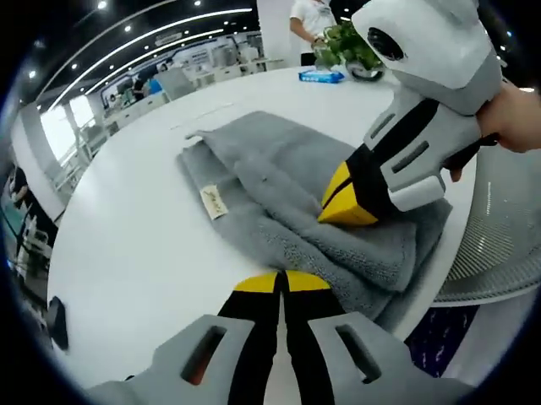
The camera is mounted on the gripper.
Question: Does the spot at pixel [316, 218] or the spot at pixel [214, 206] sit farther from the camera?
A: the spot at pixel [316, 218] B: the spot at pixel [214, 206]
Answer: B

Question: Could you estimate how far the spot at pixel [387, 114] is from the camera?
A: 0.065 meters B: 0.102 meters
Answer: B

Question: what is distance of the spot at pixel [368, 81] to the camera
A: 0.144 meters B: 0.588 meters C: 0.291 meters
Answer: B

Question: What's the depth of the spot at pixel [297, 264] in this frame?
A: 0.081 meters B: 0.115 meters
Answer: B

Question: Distance from camera to the spot at pixel [166, 126] minus distance to the spot at pixel [295, 126]: what is it?
A: 0.170 meters B: 0.114 meters
Answer: A

Question: So how far is the spot at pixel [166, 126] from the spot at pixel [316, 218]?
A: 0.510 meters B: 0.349 meters
Answer: A

